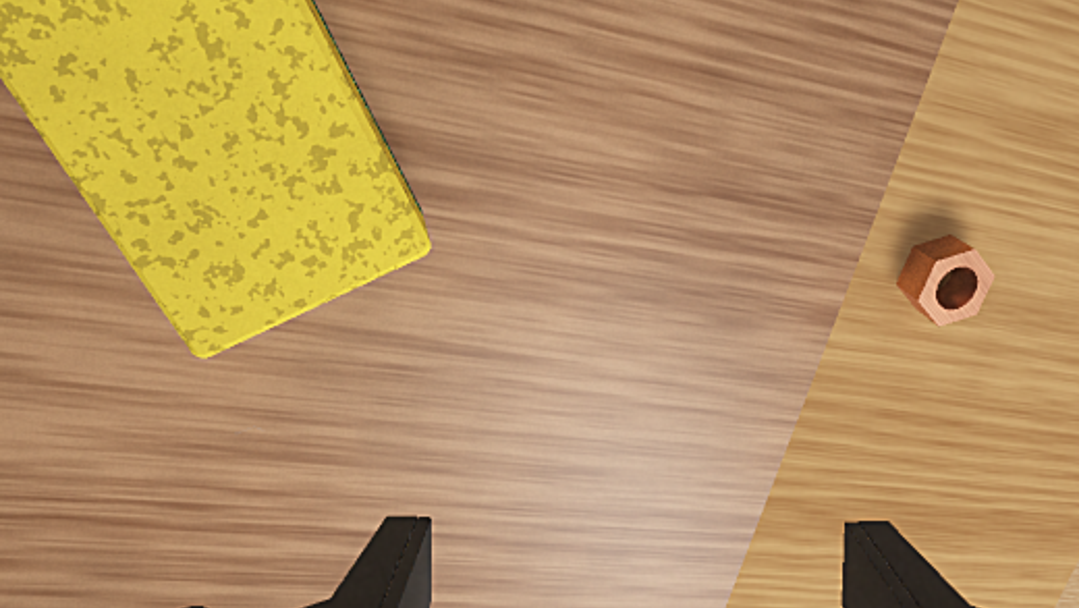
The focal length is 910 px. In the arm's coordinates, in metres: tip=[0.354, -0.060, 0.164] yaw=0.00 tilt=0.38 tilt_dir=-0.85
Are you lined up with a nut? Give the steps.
Nut: pixel (957, 287)
Where the gripper would land: (490, 224)
Gap right in the image ≈ 0.164 m
Gap up in the image ≈ -0.036 m
Image right, in the arm's axes = (cos(yaw), sin(yaw)) = (cos(0.00), sin(0.00)) = (1.000, 0.000)
Image up, in the arm's axes = (-sin(yaw), cos(yaw)) = (0.000, 1.000)
Move = gap right * image right + gap up * image up = 0.164 * (1.000, 0.000) + (-0.036) * (0.000, 1.000) = (0.164, -0.036) m
New position = tip + move = (0.354, -0.060) + (0.164, -0.036) = (0.518, -0.096) m
Distance to move = sqrt(0.164^2 + (-0.036)^2) = 0.168 m
Lined up (within 0.02 m)? 0.168 >= 0.02, so no
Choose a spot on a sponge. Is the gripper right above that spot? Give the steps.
Sponge: pixel (206, 111)
Where the gripper would land: (490, 224)
Gap right in the image ≈ -0.070 m
Gap up in the image ≈ 0.046 m
Image right, in the arm's axes = (cos(yaw), sin(yaw)) = (cos(0.00), sin(0.00)) = (1.000, 0.000)
Image up, in the arm's axes = (-sin(yaw), cos(yaw)) = (0.000, 1.000)
Move = gap right * image right + gap up * image up = -0.070 * (1.000, 0.000) + 0.046 * (0.000, 1.000) = (-0.070, 0.046) m
New position = tip + move = (0.354, -0.060) + (-0.070, 0.046) = (0.284, -0.014) m
Distance to move = sqrt((-0.070)^2 + 0.046^2) = 0.084 m
Lined up (within 0.02 m)? 0.084 >= 0.02, so no
